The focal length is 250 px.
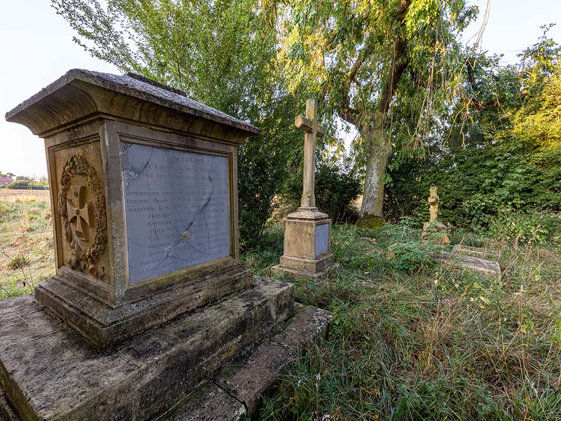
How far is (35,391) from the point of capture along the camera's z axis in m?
0.98

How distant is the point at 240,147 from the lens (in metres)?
4.54

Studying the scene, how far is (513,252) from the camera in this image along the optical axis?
14.7 feet

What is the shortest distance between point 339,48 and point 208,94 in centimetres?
392

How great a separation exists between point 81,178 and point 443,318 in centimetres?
312

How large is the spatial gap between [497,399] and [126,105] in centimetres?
278

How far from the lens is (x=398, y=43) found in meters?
6.38

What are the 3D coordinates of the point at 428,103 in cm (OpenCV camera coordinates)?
(329, -239, 573)

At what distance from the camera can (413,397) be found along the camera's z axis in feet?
4.95

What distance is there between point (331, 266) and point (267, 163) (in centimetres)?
226

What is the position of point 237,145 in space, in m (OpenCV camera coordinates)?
(-0.41, -0.61, 2.27)

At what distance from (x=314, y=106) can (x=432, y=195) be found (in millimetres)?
3702

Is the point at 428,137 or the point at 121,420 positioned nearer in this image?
the point at 121,420

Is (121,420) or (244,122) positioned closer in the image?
(121,420)

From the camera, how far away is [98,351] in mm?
1269

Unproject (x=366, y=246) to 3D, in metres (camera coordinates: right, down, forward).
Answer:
(1.77, 0.75, 5.26)

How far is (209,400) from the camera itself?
134cm

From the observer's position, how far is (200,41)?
4.44 meters

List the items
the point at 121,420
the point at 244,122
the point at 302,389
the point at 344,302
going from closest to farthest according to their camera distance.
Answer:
the point at 121,420, the point at 302,389, the point at 244,122, the point at 344,302

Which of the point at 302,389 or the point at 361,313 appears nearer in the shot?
the point at 302,389

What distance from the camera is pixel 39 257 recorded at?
16.0 feet

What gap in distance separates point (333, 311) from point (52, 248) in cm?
690

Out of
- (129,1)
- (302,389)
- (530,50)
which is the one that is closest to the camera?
(302,389)
